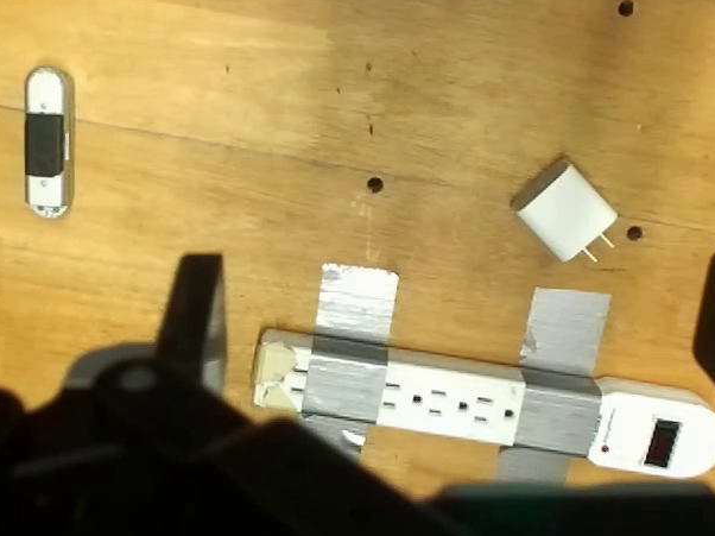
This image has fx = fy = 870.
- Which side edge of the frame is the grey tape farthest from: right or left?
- Left.
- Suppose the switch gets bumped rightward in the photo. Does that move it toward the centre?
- No.
